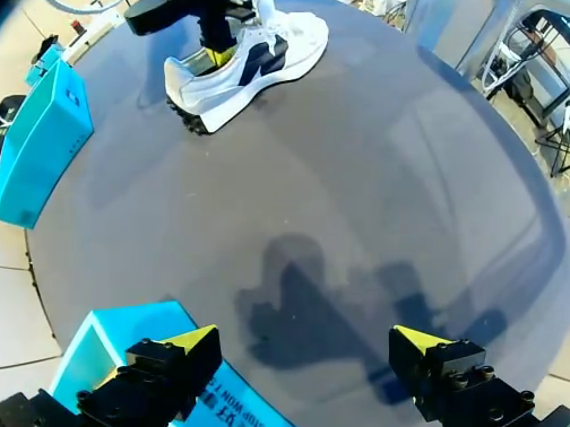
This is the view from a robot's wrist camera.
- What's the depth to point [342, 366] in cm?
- ~23.1 centimetres
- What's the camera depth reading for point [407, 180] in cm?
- ~28.2 centimetres
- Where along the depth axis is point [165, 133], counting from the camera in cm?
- ~33.4 centimetres
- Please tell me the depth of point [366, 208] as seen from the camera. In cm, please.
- ~27.6 centimetres
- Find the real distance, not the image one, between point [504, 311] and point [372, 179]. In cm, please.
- ~29.1 centimetres
